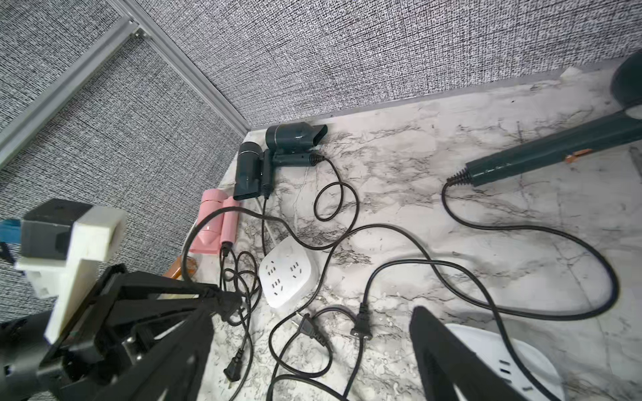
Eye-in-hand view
Q: Would a 20 cm slot accommodate the white power strip @ x=288, y=270 widthwise?
A: yes
Q: Which sits further from the lens, the plug @ x=362, y=331 or the white power strip @ x=288, y=270? Reply in plain English.
A: The more distant is the white power strip.
Q: If I'm looking through this camera, how far away is the green blow dryer @ x=569, y=139? Reply in plain English.
A: Roughly 26.2 cm from the viewpoint.
Q: camera to the pink blow dryer @ x=217, y=234 distance pls
Reply in plain English.
A: I'd estimate 55.0 cm.
